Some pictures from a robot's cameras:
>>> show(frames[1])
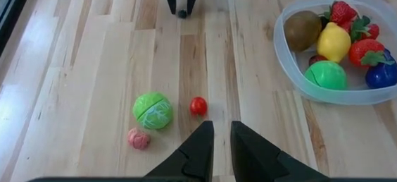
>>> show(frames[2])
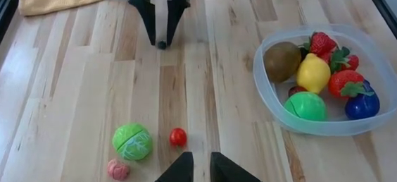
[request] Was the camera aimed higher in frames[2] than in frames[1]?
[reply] Yes.
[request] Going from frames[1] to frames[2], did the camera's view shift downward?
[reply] No.
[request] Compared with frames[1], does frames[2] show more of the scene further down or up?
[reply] Up.
